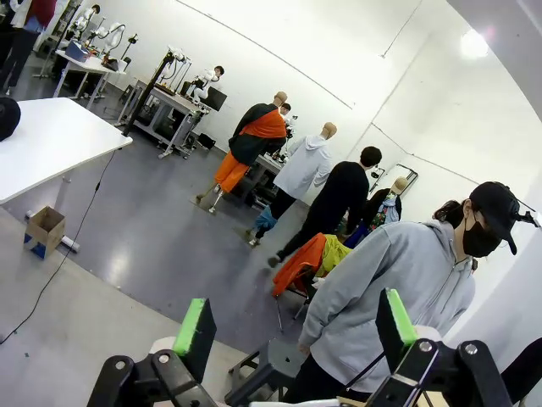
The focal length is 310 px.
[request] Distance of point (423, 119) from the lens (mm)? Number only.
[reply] 5481
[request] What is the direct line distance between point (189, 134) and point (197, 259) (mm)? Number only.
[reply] 3018
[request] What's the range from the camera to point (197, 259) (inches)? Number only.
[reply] 104.5
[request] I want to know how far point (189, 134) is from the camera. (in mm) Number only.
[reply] 5020
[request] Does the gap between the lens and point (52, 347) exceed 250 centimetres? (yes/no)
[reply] no
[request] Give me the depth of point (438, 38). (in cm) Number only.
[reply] 491.7
